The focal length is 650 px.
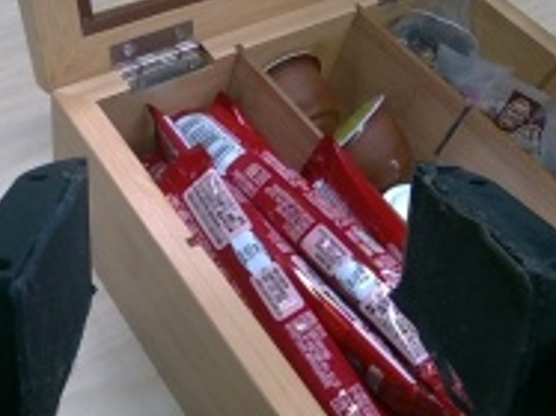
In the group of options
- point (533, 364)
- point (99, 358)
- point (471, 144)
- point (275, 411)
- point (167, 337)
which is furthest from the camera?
point (471, 144)

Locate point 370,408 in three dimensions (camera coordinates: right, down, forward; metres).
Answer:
(0.026, 0.058, 0.195)

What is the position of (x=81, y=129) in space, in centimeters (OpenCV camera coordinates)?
(-6.9, -2.8, 21.9)

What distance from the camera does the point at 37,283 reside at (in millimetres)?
73

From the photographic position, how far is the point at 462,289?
0.301 ft

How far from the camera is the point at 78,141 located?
0.22m

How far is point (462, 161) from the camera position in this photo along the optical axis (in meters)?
0.29

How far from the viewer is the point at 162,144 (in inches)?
10.00

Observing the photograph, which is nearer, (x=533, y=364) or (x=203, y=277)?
(x=533, y=364)

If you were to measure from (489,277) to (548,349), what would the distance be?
0.01m

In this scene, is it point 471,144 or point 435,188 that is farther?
point 471,144

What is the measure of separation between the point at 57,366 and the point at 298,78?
8.73 inches

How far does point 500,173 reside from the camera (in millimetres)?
275

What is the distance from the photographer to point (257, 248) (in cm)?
20.7

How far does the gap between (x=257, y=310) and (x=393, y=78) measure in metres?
0.14

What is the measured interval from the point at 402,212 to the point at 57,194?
21.0 centimetres

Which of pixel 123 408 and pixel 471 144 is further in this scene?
pixel 471 144

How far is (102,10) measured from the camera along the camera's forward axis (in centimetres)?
23.1

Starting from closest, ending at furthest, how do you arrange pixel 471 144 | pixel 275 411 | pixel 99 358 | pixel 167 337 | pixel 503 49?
pixel 275 411, pixel 167 337, pixel 99 358, pixel 471 144, pixel 503 49

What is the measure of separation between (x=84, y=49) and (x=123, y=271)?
85mm

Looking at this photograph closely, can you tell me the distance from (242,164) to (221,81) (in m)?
0.05

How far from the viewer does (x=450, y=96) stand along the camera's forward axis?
28.0cm

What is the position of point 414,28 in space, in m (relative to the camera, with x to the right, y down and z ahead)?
(0.066, -0.088, 0.322)
